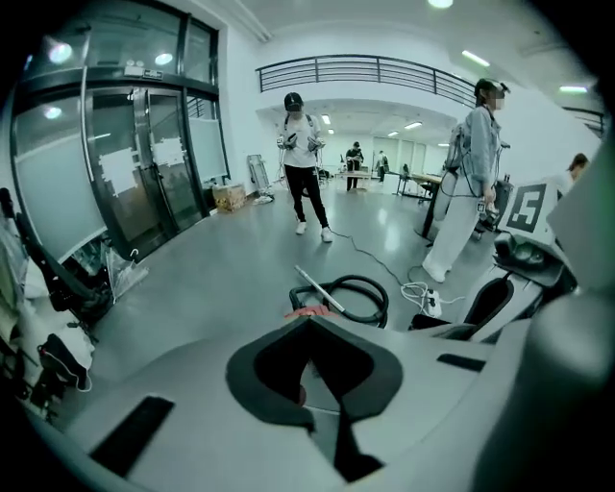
Tell me the distance between the spot at pixel 316,295 and the spot at pixel 292,296. In meters, please. Roughly is fine.
Answer: The distance separating the spot at pixel 316,295 and the spot at pixel 292,296 is roughly 0.4 meters.
Give me the depth of the spot at pixel 316,295. In meters, please. Roughly is fine.
Answer: The spot at pixel 316,295 appears at a camera distance of 1.0 meters.
What depth would a depth sensor at the camera report for the spot at pixel 229,136 in meters? Roughly is fine.
Answer: The spot at pixel 229,136 sits 2.6 meters from the camera.
What is the depth value of the spot at pixel 267,201 in meters? Roughly is fine.
Answer: The spot at pixel 267,201 lies at roughly 3.2 meters from the camera.
How long would a straight line from the spot at pixel 435,233 to the spot at pixel 267,201 be in meters? Roughly is fine.
Answer: Measured point to point, the spot at pixel 435,233 and the spot at pixel 267,201 are 3.3 meters apart.
camera to the spot at pixel 278,233 distance pls
In meters, please. Roughly is fine.
Answer: From the lens, the spot at pixel 278,233 is about 1.9 meters away.
Is the spot at pixel 289,257 more remote from the camera than the spot at pixel 292,296? Yes or no?
Answer: Yes
Depth estimate for the spot at pixel 435,233, please. In meters, please. Roughly is fine.
Answer: From where the picture was taken, the spot at pixel 435,233 is about 1.7 meters away.
